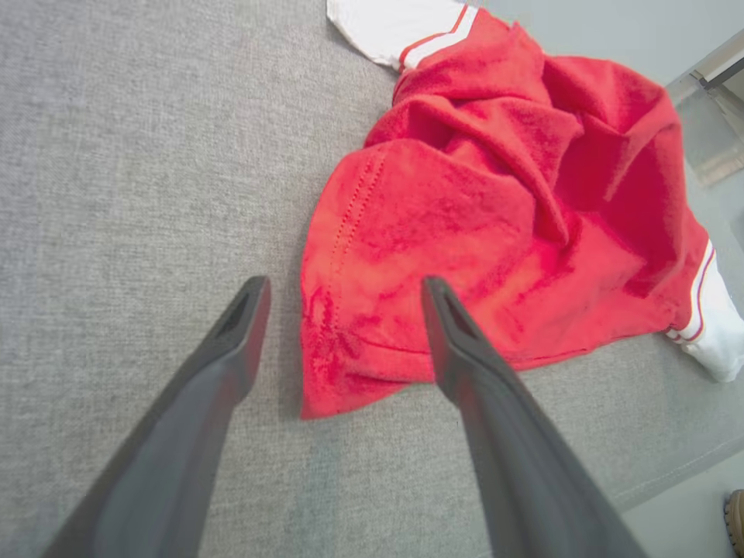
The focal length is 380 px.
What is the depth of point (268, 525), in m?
0.124
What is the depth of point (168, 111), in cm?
15.2
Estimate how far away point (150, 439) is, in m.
0.061
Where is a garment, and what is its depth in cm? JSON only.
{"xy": [497, 209], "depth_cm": 17.1}
